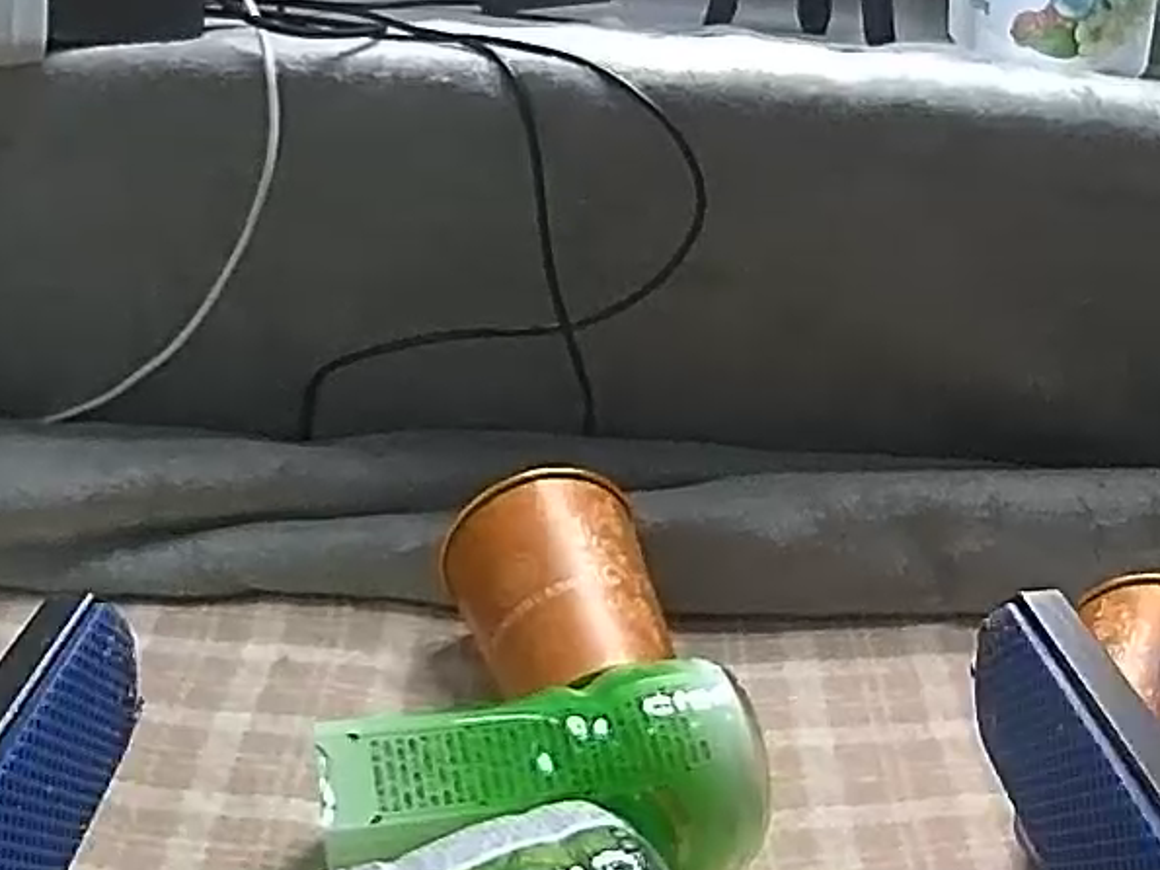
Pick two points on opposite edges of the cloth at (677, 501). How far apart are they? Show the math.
Actual size: about 5.8 cm
Opposite edges: (676, 595), (679, 445)
Size in pixels = sqrt((679 - 676)^2 + (595 - 445)^2) = 150 px
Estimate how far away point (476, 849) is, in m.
0.230
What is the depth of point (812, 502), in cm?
43.4
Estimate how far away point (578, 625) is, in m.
0.350
